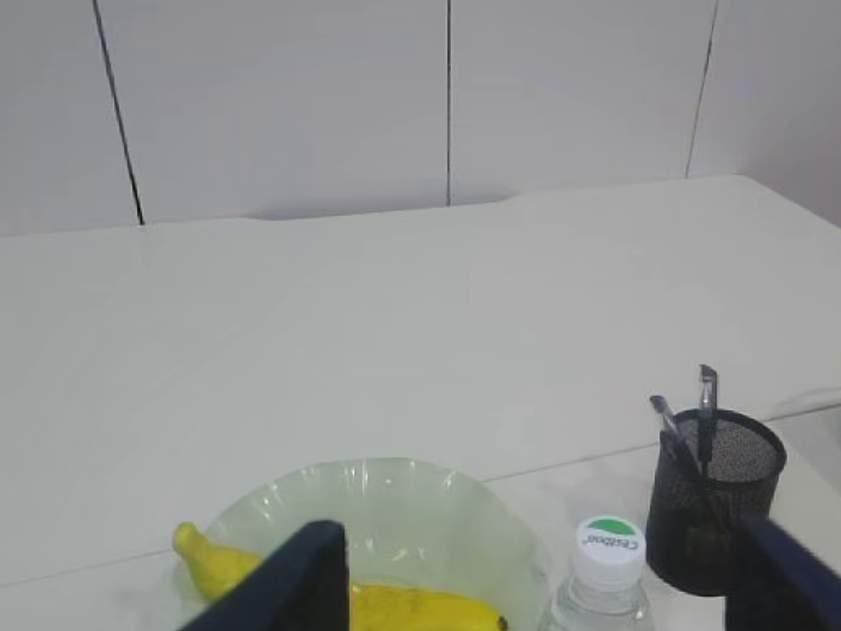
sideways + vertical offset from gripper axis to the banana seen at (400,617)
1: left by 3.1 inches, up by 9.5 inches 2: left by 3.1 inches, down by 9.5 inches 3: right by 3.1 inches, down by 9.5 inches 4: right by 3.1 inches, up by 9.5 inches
2
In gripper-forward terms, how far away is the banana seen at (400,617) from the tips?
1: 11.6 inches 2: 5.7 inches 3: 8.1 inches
1
